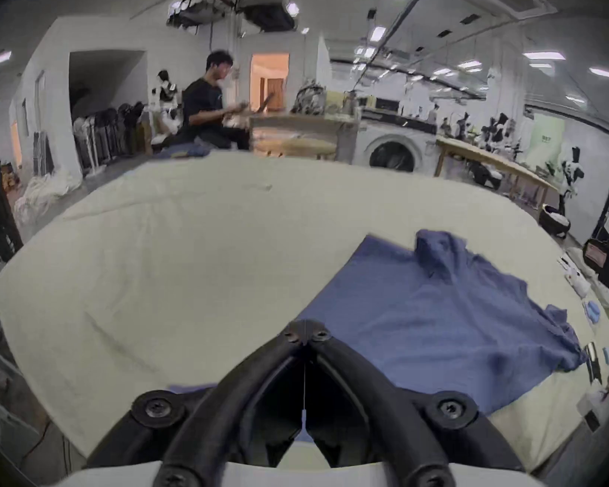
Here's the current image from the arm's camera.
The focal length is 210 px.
Input: is the spot at pixel (293, 181) nearer to camera compared to the spot at pixel (234, 131)
Reply YES or NO.
Output: YES
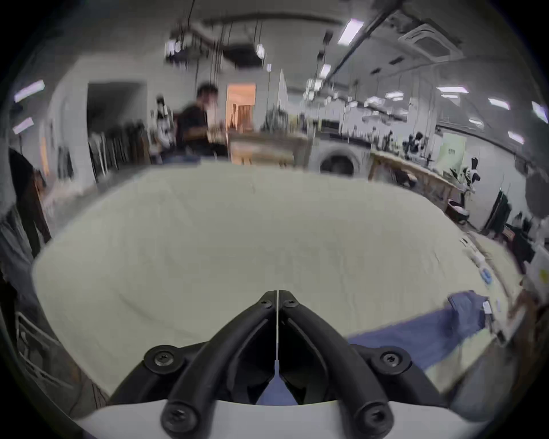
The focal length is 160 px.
Input: is the spot at pixel (347, 150) nearer to camera compared to the spot at pixel (340, 296)
Reply YES or NO.
Output: NO
